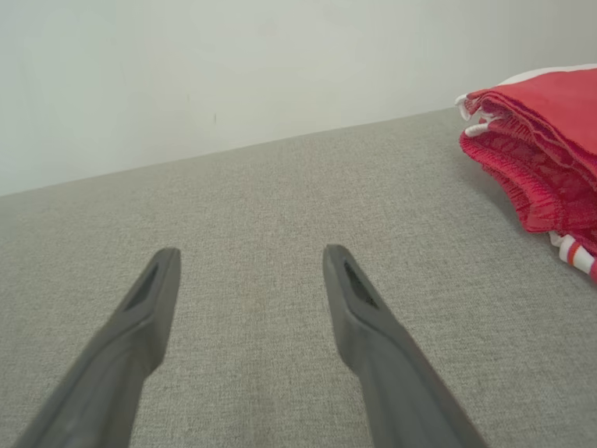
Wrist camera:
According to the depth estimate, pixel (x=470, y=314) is 20.8 cm from the camera.
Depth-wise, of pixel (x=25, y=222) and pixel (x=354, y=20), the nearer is pixel (x=25, y=222).
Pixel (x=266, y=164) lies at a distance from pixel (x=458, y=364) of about 27.7 cm.
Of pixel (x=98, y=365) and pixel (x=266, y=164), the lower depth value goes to pixel (x=98, y=365).
